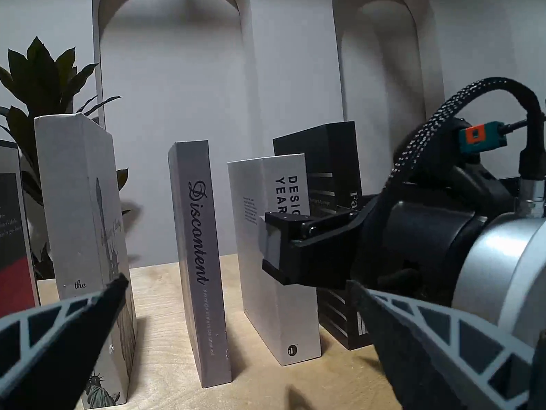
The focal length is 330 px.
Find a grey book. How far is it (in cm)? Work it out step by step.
Position in the image: (189, 157)
Edges: (187, 141), (211, 386)
Apparent size = √((211 − 187)² + (386 − 141)²) = 246 px
Physical size ≈ 23.8 cm
Distance from the camera = focal length × physical size ÷ apparent size = 330 × 23.8 ÷ 246 = 31.9 cm
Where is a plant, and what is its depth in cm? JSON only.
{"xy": [45, 84], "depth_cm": 120.0}
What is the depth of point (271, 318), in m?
0.36
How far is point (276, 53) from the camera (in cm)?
174.2
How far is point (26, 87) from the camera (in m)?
1.16
